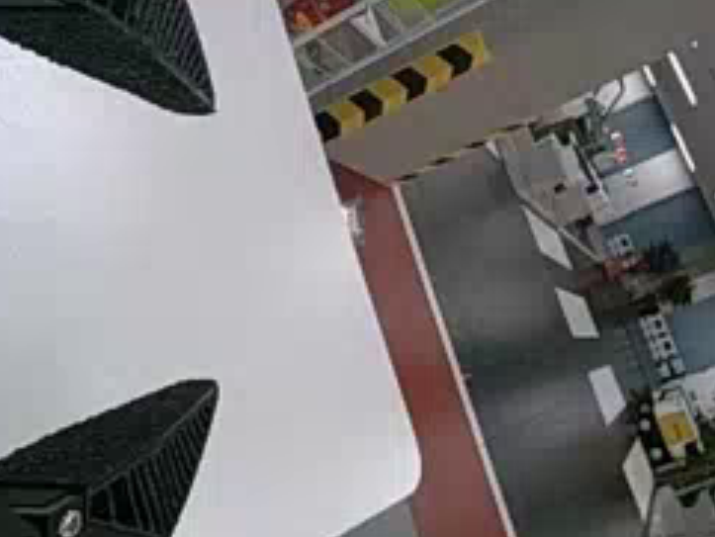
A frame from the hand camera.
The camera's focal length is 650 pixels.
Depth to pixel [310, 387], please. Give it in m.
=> 0.46
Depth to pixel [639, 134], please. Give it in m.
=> 10.26
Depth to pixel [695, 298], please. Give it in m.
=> 9.96
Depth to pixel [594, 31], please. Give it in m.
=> 2.29
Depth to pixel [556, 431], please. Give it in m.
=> 4.34
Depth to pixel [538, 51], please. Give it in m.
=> 2.34
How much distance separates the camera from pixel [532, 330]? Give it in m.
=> 4.86
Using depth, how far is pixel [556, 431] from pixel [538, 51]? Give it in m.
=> 2.87
